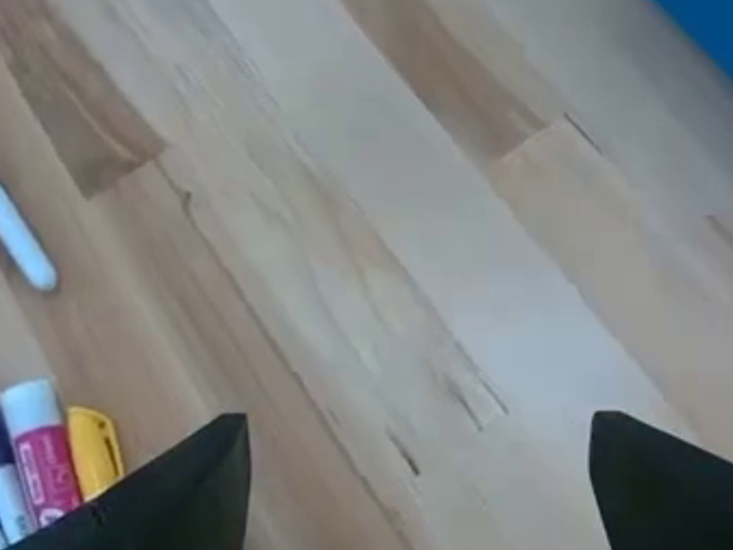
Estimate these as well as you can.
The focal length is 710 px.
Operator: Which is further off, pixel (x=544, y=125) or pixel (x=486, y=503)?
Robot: pixel (x=544, y=125)
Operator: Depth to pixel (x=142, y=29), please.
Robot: 30.6 cm
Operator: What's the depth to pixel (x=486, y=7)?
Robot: 28.7 cm
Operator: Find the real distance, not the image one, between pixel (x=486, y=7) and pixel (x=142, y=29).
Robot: 14.5 cm
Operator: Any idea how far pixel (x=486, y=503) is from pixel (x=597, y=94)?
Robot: 15.5 cm
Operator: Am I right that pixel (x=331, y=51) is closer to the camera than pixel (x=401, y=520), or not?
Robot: no
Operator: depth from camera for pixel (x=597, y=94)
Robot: 27.0 cm
